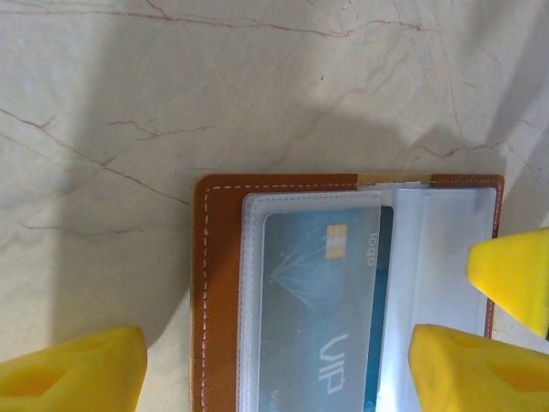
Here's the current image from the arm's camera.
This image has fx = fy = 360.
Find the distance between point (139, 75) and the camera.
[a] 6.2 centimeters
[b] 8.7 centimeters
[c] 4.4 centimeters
[b] 8.7 centimeters

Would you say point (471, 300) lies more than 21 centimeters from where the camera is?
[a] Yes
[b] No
[b] No

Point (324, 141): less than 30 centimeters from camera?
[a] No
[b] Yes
[b] Yes

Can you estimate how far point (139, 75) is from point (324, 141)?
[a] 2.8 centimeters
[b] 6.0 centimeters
[b] 6.0 centimeters

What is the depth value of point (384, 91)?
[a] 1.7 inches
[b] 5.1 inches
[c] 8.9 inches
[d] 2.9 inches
[b] 5.1 inches

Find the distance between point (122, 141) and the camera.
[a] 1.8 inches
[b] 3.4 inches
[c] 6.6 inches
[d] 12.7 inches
[b] 3.4 inches

